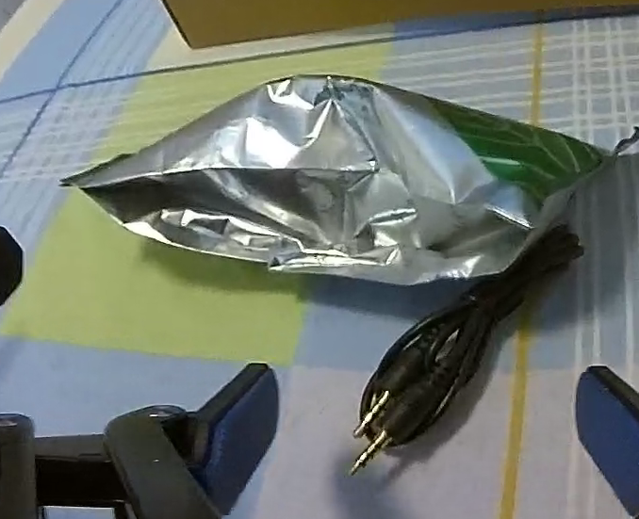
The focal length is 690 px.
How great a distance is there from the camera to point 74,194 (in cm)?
31.7

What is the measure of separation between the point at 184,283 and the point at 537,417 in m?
0.134

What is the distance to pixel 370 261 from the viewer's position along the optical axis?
20.2cm

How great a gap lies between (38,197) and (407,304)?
20.7 cm

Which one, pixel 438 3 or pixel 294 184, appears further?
pixel 438 3

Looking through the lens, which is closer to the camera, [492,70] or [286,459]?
[286,459]

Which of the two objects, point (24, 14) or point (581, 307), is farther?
point (24, 14)

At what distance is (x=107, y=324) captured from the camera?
25.4 cm

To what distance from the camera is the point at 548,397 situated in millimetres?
178

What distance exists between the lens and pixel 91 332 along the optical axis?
10.05 inches

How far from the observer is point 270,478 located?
193mm

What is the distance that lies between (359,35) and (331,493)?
215 millimetres

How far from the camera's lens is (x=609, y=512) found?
0.499ft

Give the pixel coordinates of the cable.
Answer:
(465, 339)

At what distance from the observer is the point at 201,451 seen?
9.4cm

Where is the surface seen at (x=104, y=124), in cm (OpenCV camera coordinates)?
(-11.2, -6.7, 34.8)

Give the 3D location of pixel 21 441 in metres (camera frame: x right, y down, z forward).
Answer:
(-0.039, 0.024, 0.085)

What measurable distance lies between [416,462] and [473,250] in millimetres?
58
